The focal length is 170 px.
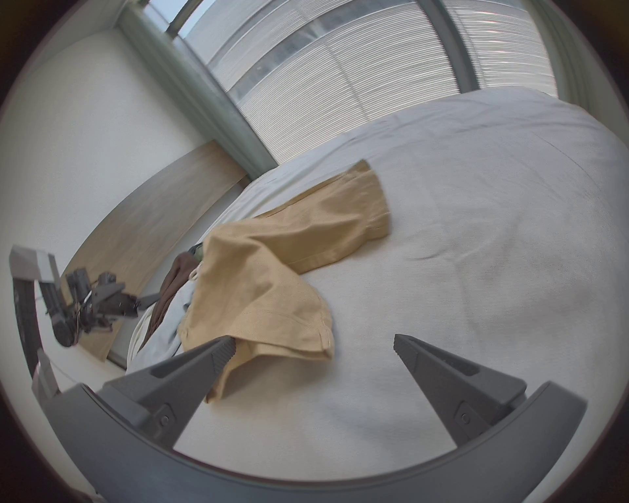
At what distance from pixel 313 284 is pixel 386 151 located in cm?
32.6

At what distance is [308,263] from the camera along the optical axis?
0.650 ft

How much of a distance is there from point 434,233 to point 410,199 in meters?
0.065

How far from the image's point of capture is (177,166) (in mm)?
827

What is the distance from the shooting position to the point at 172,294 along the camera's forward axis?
1.188 ft

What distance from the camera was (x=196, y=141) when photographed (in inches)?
38.10

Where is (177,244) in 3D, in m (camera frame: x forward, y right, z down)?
(0.794, -0.766, -0.049)

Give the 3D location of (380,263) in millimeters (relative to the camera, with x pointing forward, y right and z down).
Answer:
(152, 62, 10)

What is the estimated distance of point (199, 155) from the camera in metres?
0.944

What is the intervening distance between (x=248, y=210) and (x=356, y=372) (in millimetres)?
594

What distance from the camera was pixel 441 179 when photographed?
0.173 m

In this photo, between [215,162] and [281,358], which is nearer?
[281,358]

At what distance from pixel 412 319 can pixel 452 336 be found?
30 millimetres

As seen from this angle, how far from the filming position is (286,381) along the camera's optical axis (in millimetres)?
123

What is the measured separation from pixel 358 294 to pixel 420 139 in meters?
0.351

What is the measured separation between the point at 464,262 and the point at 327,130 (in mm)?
1085

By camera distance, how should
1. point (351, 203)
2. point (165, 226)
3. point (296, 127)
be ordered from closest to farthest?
point (351, 203) → point (165, 226) → point (296, 127)

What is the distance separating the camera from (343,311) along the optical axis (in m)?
0.142

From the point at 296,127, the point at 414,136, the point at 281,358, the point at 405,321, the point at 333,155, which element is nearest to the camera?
the point at 405,321

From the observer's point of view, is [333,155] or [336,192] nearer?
[336,192]

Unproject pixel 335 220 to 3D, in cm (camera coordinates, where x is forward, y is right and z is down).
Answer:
(19.2, 2.5, -3.7)

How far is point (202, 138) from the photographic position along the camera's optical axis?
1.008 meters

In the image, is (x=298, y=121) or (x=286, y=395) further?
(x=298, y=121)
